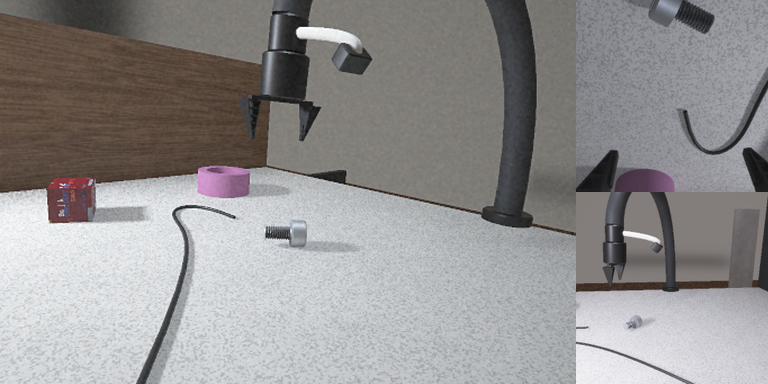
Input: Give me the range from the camera to the bolt at <671, 5>. Round it. Reply in plain English.
Output: It's 19 cm away.
Input: How long would a straight line from the bolt at <671, 5> to the point at <647, 5> be? Round it. Reply in plain English.
Output: I'd say 4 cm.
Input: Range to the point at <588, 42>? Round it. Reply in plain English.
Output: Close to 25 cm.
Input: Distance of the point at <673, 92> from the lens? Round it. Reply in plain English.
Output: About 29 cm.
Input: How do the point at <641, 32> and the point at <681, 12> compare, which is closer to the camera? Reply in plain English.
Output: The point at <681, 12>.
